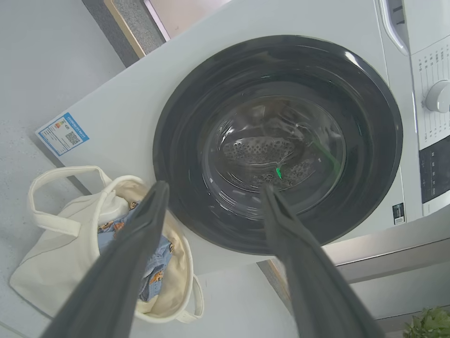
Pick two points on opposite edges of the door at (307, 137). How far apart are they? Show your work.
Real size: about 48.6 cm
Edge pixels: (154, 166), (400, 121)
Size in pixels = sqrt((400 - 154)^2 + (166 - 121)^2) = 250 px
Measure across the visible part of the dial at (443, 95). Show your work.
Real size: about 5.7 cm
Edge pixels: (440, 113), (446, 80)
Size in pixels = sqrt((446 - 440)^2 + (113 - 80)^2) = 34 px
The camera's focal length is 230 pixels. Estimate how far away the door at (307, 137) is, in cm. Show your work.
Distance = focal length * real size / size in pixels = 230 * 48.6 / 250 = 44.7 cm
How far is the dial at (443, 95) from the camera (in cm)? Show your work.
Distance = focal length * real size / size in pixels = 230 * 5.7 / 34 = 38.6 cm
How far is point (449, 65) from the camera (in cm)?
38.0
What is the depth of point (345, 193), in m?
0.523
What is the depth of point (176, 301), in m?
0.517
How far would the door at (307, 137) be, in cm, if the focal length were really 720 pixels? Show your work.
Distance = focal length * real size / size in pixels = 720 * 48.6 / 250 = 140.0 cm
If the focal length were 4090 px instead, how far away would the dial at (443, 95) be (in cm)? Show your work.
Distance = focal length * real size / size in pixels = 4090 * 5.7 / 34 = 685.7 cm
